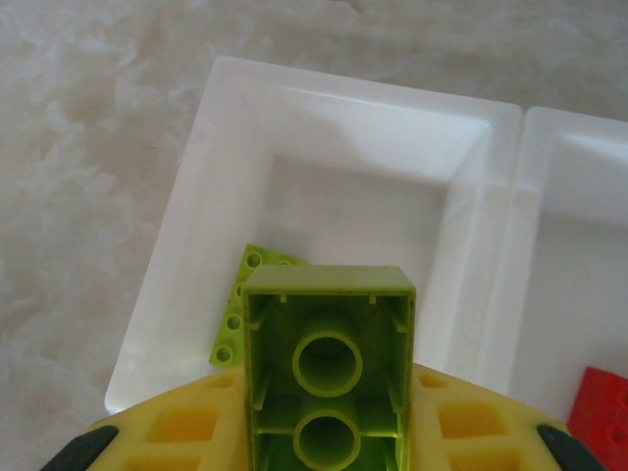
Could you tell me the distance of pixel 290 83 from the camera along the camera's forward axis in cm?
15.0

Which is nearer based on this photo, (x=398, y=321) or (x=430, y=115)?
(x=398, y=321)

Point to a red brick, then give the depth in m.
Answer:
(601,412), 0.169 m

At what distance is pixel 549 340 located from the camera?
192 millimetres

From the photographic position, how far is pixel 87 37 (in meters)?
0.262

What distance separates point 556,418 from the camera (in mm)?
186

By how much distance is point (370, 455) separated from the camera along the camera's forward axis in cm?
6.0

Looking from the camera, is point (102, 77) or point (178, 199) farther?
point (102, 77)

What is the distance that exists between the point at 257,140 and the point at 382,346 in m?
0.141

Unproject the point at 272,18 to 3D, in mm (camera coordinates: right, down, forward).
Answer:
(-27, -143, 247)

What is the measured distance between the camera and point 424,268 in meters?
0.204

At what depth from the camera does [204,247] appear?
16.5 cm

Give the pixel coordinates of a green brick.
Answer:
[329, 334]

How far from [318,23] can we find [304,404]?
23.7 cm

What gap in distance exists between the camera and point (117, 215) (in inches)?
9.31

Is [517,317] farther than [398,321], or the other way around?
[517,317]

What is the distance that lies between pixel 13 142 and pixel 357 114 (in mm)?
241

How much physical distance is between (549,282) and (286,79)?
163mm

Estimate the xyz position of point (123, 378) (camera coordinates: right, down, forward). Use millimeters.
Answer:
(-69, 50, 138)
